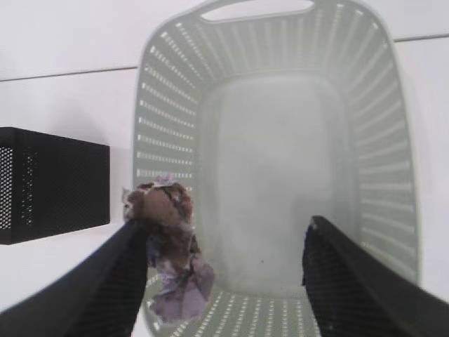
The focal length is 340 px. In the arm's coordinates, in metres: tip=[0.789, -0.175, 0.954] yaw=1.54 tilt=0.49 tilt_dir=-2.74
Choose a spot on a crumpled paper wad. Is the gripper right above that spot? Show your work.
Crumpled paper wad: at (170, 242)
Spot straight below the gripper: (261, 189)
Gap right in the picture ≈ -0.018 m
Gap up in the picture ≈ -0.005 m
Picture right, in the arm's axes = (cos(yaw), sin(yaw)) = (cos(1.54), sin(1.54)) = (0.031, 1.000)
Picture up, in the arm's axes = (-sin(yaw), cos(yaw)) = (-1.000, 0.031)
Move = gap right × picture right + gap up × picture up = -0.018 × (0.031, 1.000) + (-0.005) × (-1.000, 0.031) = (0.004, -0.018) m
New position = tip + move = (0.789, -0.175) + (0.004, -0.018) = (0.793, -0.193) m
Distance to move = √(0.004² + (-0.018)²) = 0.018 m
Lined up (within 0.02 m)? 0.018 < 0.02, so yes
